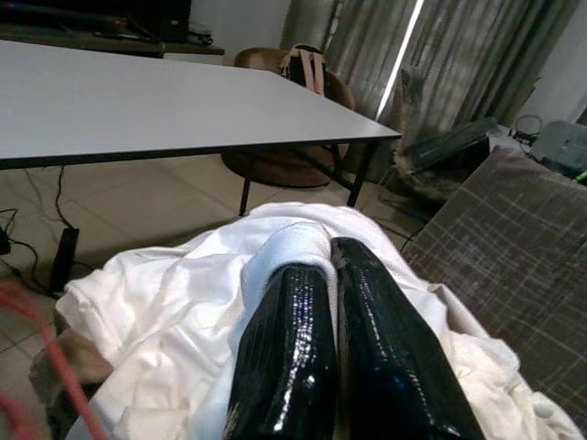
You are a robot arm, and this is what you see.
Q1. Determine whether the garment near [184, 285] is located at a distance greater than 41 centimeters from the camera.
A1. No

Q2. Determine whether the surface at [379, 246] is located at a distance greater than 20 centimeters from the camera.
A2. Yes

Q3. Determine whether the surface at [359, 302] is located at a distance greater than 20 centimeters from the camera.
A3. No

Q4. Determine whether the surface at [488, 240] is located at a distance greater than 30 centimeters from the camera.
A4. Yes

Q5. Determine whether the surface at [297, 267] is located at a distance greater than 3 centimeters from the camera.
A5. Yes

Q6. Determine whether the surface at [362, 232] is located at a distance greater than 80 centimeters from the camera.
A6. No

